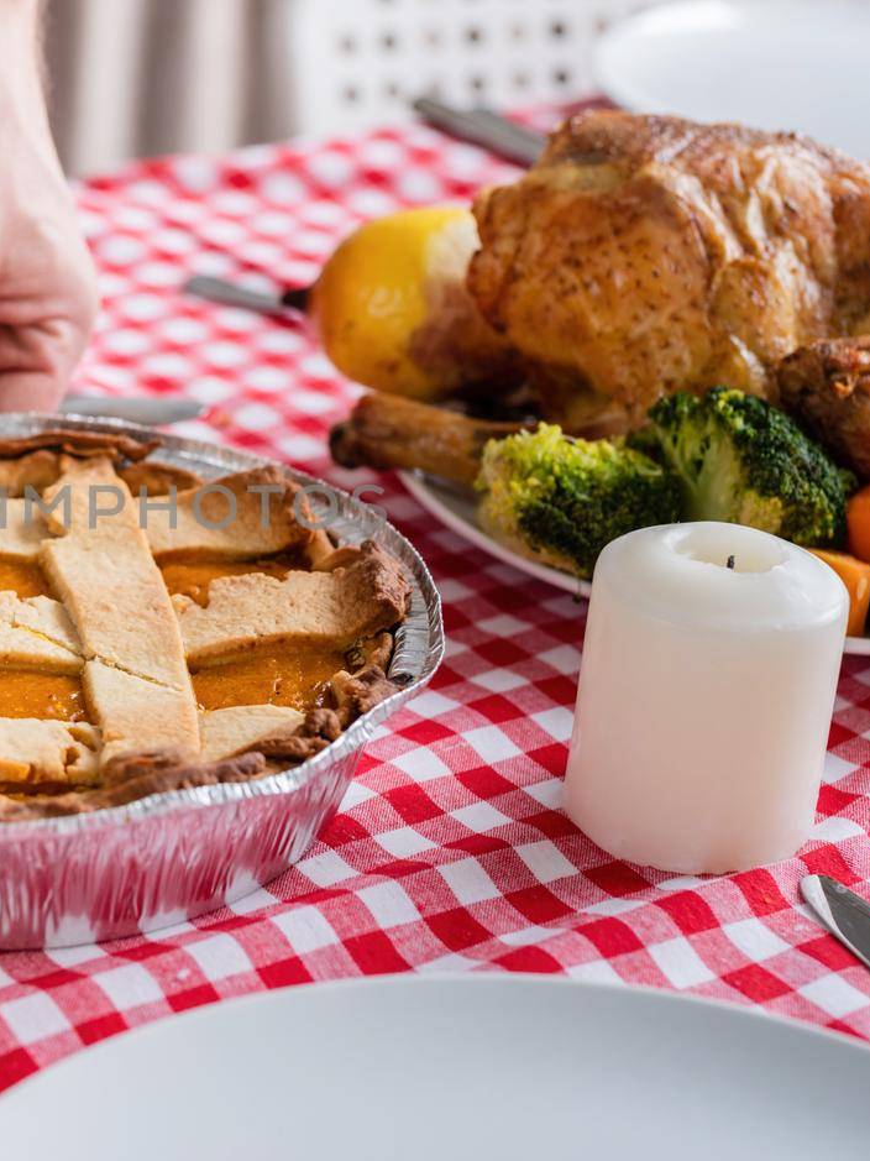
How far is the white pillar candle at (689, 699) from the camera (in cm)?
102.9
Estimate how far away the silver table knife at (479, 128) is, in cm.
149.1
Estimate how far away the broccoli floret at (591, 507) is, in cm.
113.5
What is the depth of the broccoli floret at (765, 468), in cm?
112.3
